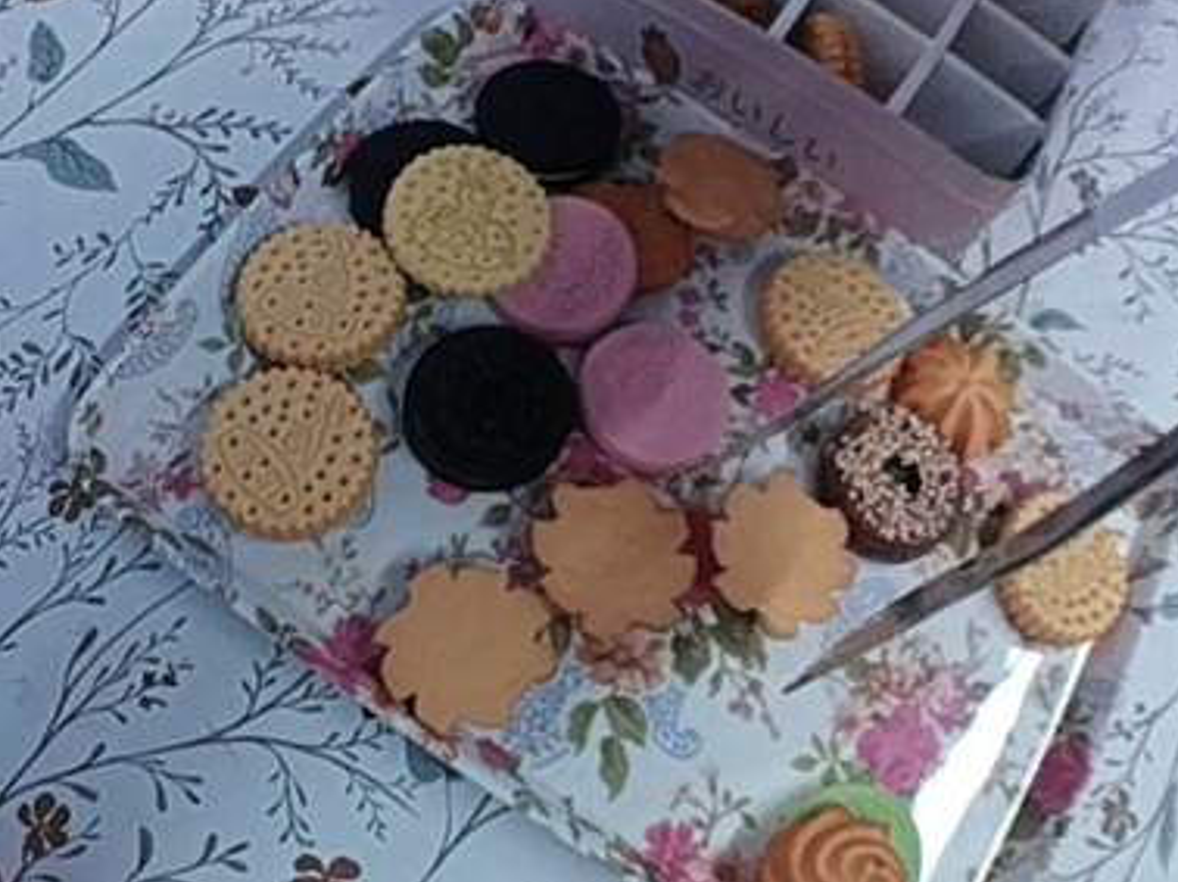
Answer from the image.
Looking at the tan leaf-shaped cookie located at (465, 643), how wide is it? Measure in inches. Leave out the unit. 1.5
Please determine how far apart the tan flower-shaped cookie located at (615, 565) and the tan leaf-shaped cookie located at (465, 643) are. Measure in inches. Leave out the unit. 1.7
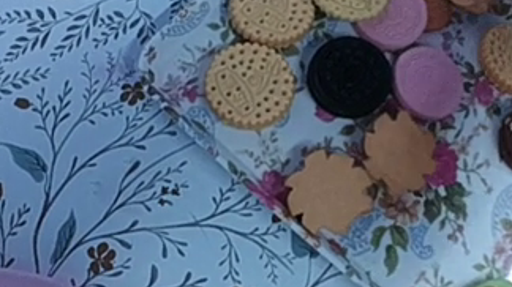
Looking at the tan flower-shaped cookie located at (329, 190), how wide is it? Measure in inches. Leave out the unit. 1.6
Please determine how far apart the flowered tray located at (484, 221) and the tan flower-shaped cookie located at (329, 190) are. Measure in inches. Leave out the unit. 3.8
